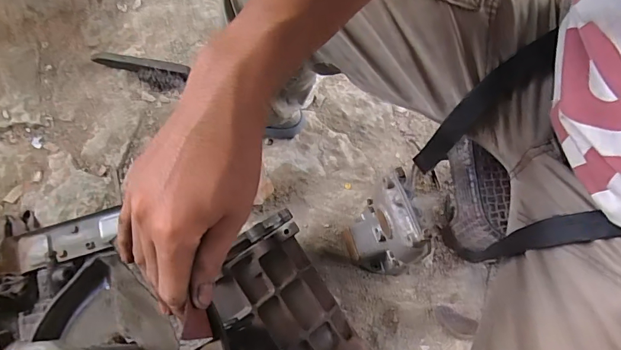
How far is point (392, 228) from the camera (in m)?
0.65
